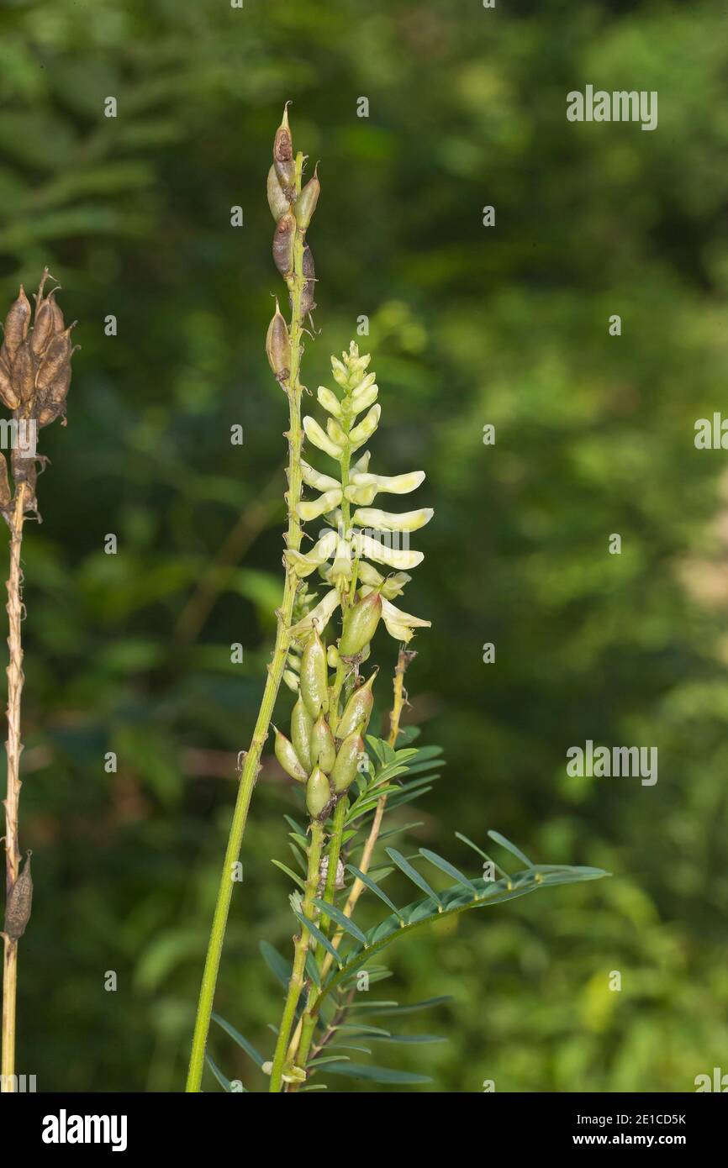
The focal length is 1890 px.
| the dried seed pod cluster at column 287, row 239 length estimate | 105mm |
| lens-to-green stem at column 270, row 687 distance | 697mm |
